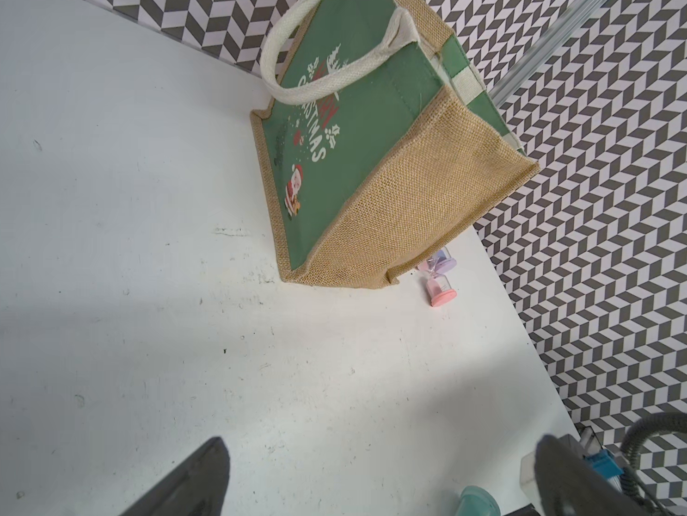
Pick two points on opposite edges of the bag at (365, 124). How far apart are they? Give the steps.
Physical size ~ 31.0 cm
Endpoints: (267, 201), (463, 49)
Size in the image = sqrt((463 - 267)**2 + (201 - 49)**2) = 248 px
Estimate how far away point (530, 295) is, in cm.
72.0
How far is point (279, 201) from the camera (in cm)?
37.8
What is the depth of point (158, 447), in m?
0.21
